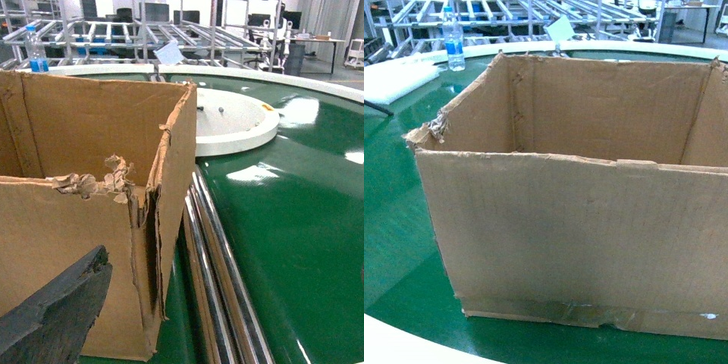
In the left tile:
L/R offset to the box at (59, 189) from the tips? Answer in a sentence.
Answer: That's 98 millimeters left.
